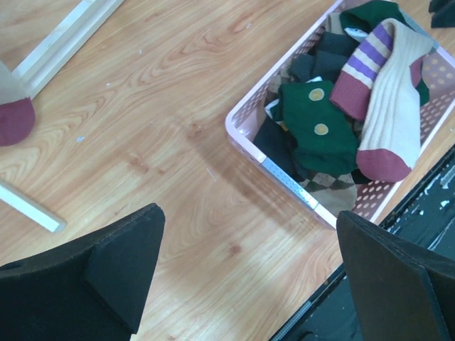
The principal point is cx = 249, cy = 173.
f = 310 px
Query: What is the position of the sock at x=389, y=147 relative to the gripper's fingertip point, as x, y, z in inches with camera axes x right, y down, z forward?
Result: 6.3, -1.9, 7.9
